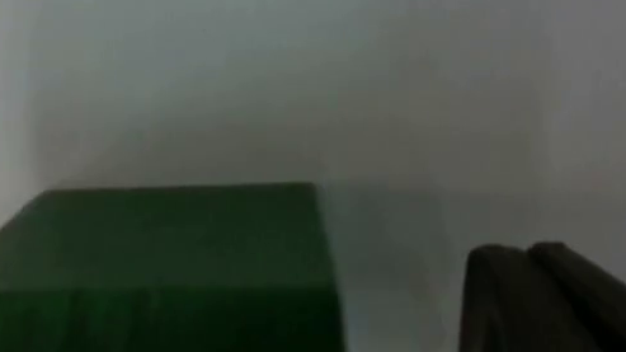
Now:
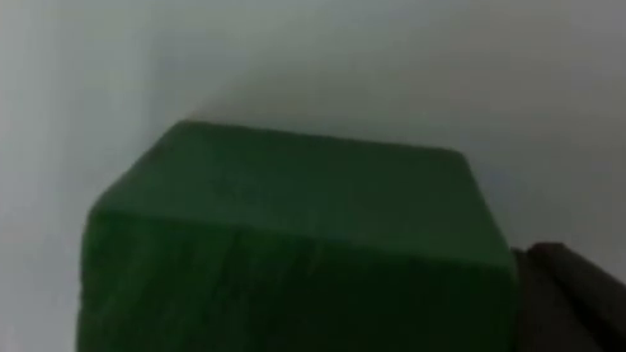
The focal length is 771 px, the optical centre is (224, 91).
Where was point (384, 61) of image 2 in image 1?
[139, 139]
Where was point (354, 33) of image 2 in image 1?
[113, 111]
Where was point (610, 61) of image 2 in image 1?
[335, 150]
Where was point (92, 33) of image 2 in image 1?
out of view
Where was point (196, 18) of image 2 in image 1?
out of view
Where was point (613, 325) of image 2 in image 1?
on the gripper
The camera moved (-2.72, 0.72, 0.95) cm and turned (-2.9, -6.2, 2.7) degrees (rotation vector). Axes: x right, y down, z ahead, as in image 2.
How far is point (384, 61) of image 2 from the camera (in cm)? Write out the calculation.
In image 1: (139, 139)
Lens distortion: small
With the camera's turn undone = (139, 139) rotated by (2.9, 6.2, -2.7) degrees = (224, 102)
Parallax in x = 224 - 384 = -160 px
Pixels from centre = 224 - 224 = 0 px
Depth = (focal length · move right - pixels from centre · move ahead) / parallax = (771 · (-2.72) - 0 · 0.95) / (-160) = (-2097.12 - 0) / (-160) = -2097.12 / (-160) = 13.1 cm
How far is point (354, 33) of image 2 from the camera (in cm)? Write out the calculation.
In image 1: (113, 111)
Lens distortion: small
With the camera's turn undone = (113, 111) rotated by (2.9, 6.2, -2.7) degrees = (197, 75)
Parallax in x = 197 - 354 = -157 px
Pixels from centre = 197 - 224 = -27 px
Depth = (focal length · move right - pixels from centre · move ahead) / parallax = (771 · (-2.72) - (-27) · 0.95) / (-157) = (-2097.12 - (-25.65)) / (-157) = -2071.47 / (-157) = 13.2 cm
